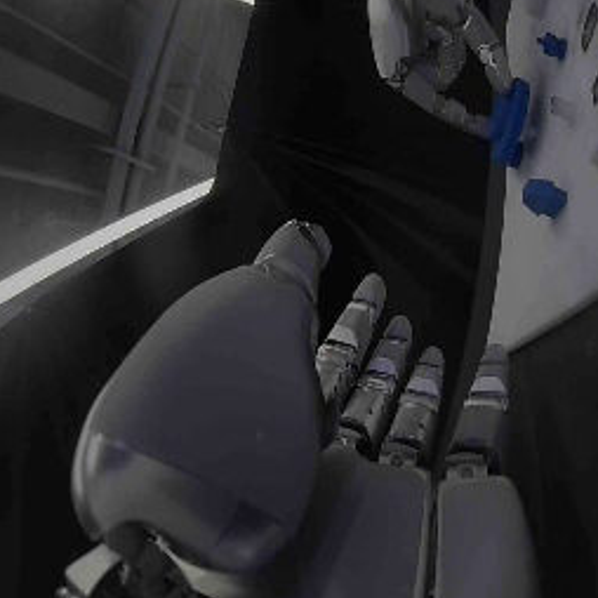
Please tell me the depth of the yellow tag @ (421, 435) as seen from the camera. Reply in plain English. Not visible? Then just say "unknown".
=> unknown
How far into the scene is the surface at (255, 133), counting from the camera? Reply in plain English.
=> Depth: 1.46 meters.
Which has more distance from the camera: the surface at (24, 356) or the surface at (69, 22)? Reply in plain English.
=> My answer is the surface at (69, 22).
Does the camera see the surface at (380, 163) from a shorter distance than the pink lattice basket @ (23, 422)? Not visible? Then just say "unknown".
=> unknown
Any gear in view?
=> yes
